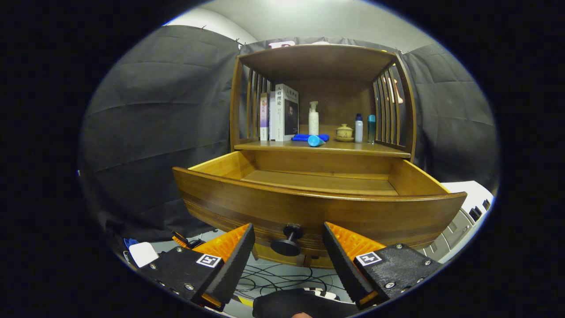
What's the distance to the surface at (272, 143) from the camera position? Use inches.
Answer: 18.1 in.
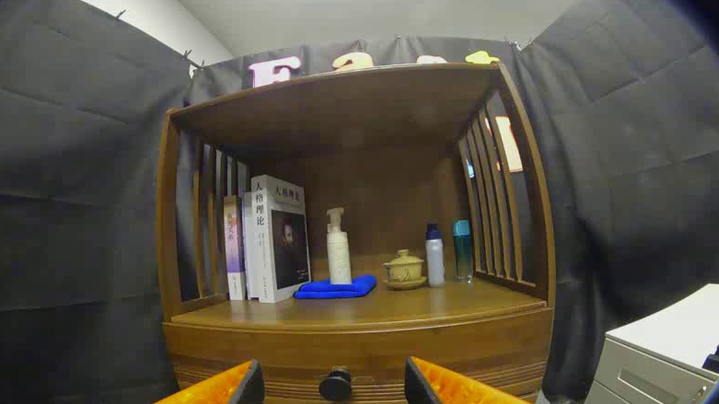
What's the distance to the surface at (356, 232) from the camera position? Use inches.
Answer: 27.9 in.
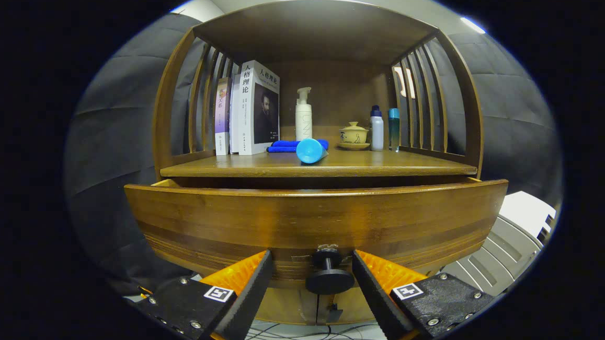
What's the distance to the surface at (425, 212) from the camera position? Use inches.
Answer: 4.8 in.
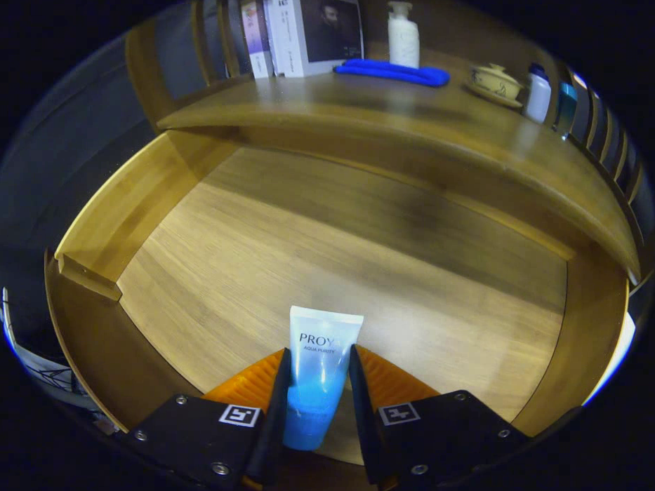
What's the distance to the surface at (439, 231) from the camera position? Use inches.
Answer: 8.1 in.
